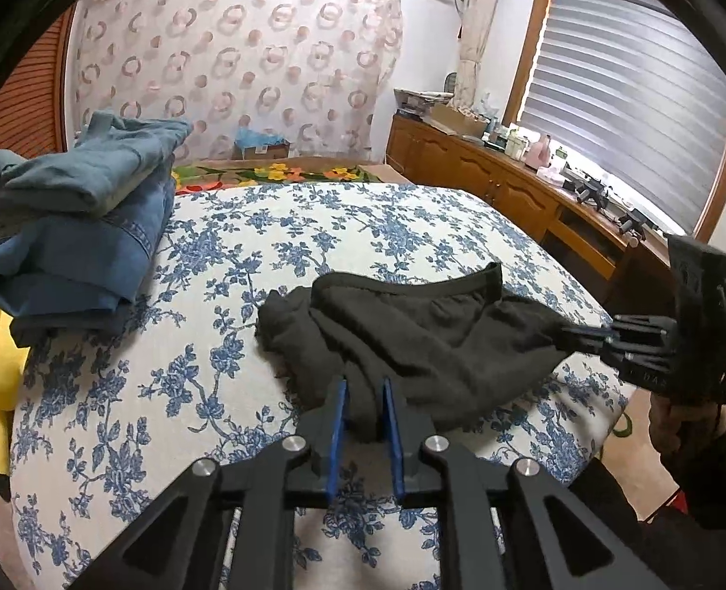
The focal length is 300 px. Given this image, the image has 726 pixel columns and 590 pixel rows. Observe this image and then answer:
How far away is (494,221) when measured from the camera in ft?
1.546

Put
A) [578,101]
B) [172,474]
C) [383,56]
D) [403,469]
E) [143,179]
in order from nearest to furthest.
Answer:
1. [403,469]
2. [172,474]
3. [143,179]
4. [578,101]
5. [383,56]

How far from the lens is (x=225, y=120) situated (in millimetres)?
1581

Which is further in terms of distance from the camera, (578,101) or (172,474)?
(578,101)

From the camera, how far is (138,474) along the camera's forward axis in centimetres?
10.9

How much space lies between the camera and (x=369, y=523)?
0.123m

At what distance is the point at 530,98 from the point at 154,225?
222.3cm

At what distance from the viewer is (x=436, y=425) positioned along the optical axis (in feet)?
0.466

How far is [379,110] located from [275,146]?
884 millimetres

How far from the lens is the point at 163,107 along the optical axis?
1294 millimetres

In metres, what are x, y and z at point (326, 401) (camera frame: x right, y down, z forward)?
(-0.013, 0.038, 0.101)

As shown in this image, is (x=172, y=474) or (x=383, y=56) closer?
(x=172, y=474)

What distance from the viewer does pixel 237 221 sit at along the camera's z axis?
319 mm

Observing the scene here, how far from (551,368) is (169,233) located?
0.399m

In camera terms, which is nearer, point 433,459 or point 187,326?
point 433,459

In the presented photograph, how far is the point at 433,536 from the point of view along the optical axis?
0.392 ft

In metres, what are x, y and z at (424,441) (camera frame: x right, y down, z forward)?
(0.017, 0.042, 0.076)

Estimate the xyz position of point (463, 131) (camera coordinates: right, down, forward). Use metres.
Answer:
(0.626, -1.041, 1.599)

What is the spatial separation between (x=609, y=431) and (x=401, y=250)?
295mm

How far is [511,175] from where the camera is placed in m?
1.313

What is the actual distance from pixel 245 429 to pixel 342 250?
20.5 centimetres

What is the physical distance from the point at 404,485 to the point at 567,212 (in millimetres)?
1477

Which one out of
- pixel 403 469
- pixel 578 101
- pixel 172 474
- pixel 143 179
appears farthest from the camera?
pixel 578 101
